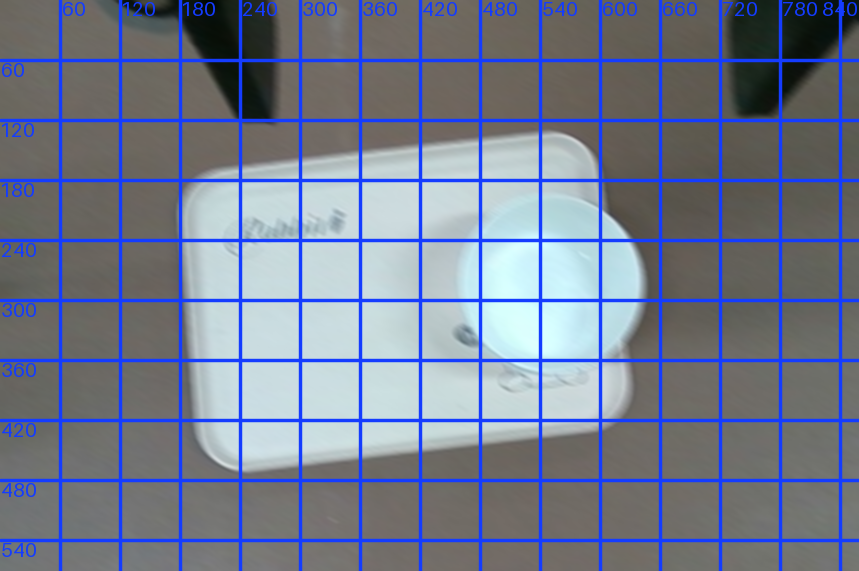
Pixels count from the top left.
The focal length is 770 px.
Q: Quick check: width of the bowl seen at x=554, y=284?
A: About 0.119 m
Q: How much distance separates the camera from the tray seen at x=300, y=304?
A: About 0.553 m
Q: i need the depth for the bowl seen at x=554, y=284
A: About 0.541 m
